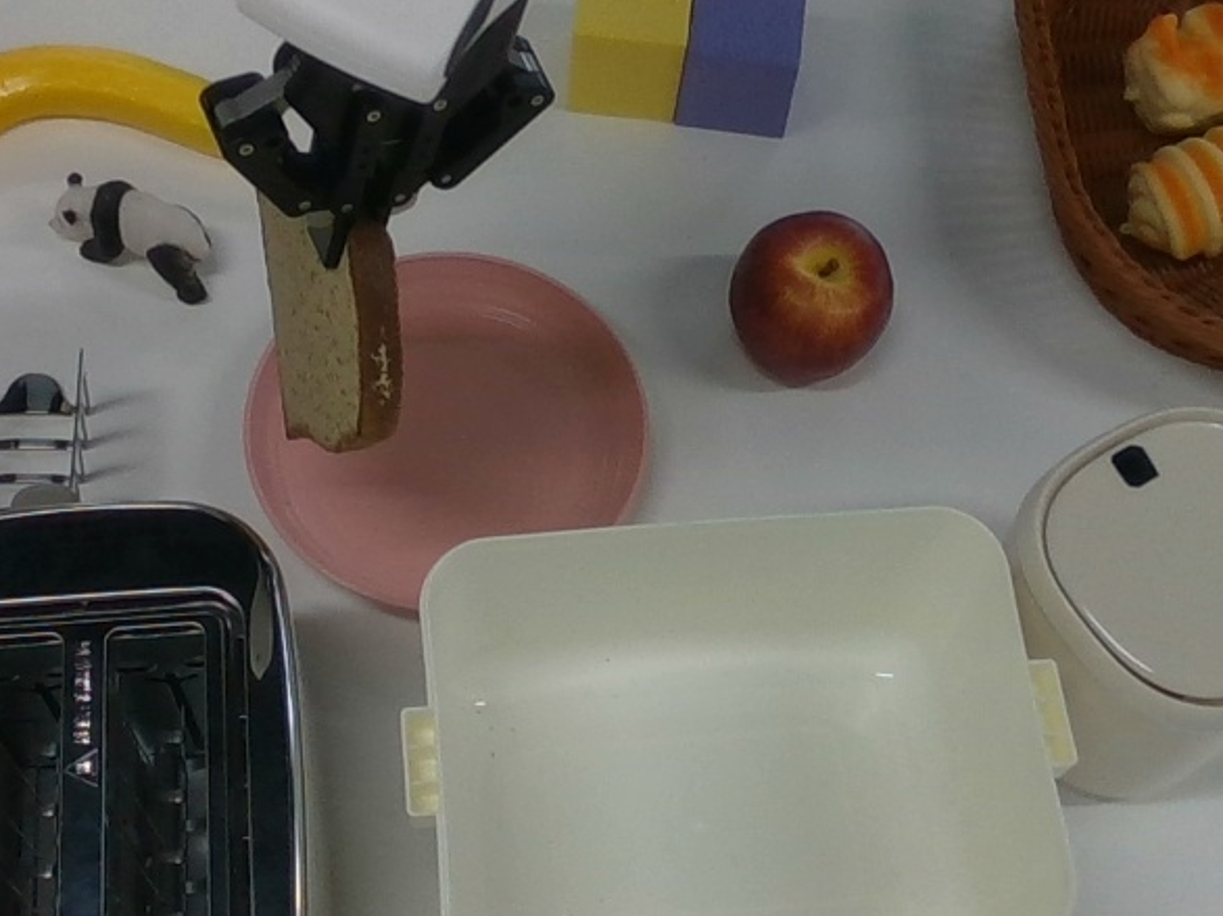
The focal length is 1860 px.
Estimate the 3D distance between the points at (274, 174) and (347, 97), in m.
0.041
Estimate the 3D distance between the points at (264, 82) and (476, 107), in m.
0.090
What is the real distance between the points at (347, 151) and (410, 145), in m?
0.026
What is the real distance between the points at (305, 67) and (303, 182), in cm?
6.0
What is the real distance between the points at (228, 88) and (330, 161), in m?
0.049
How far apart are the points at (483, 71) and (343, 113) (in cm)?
5.9
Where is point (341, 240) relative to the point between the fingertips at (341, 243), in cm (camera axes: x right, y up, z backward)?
0.2, -0.2, 2.1
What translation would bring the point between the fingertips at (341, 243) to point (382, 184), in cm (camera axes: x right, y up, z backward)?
1.9, 1.7, 3.6
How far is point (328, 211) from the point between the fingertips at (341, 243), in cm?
4.6
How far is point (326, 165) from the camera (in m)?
0.689
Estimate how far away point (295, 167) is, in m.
0.680
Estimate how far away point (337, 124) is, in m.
0.648
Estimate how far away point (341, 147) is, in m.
0.660
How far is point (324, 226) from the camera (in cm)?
71.0
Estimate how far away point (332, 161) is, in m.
0.672
